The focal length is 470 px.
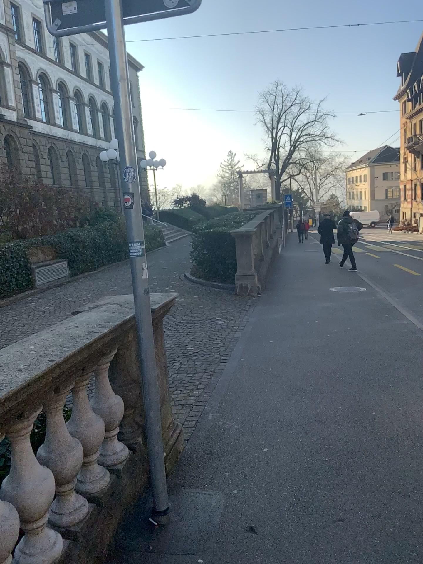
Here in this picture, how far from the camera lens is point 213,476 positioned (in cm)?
279

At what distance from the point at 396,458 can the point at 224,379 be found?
188cm

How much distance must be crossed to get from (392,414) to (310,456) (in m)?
0.96

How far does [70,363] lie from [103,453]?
0.92 m

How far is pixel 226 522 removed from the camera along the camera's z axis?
7.76 ft

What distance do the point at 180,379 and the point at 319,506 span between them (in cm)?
235

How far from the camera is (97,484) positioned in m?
2.20

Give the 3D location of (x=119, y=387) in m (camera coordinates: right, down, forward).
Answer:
(-0.56, 0.68, 2.86)

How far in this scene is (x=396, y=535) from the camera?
2.24 m

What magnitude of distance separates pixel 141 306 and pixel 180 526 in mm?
1122

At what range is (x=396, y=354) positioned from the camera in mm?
4965

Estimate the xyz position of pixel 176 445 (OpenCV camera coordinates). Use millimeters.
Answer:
(-228, 1126, 3113)

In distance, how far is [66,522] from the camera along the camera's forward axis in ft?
6.52

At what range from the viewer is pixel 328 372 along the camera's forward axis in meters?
4.51

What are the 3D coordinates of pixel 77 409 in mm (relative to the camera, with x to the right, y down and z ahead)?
(-629, 631, 2205)

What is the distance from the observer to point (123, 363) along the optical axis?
285cm

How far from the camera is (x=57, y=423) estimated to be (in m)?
1.91
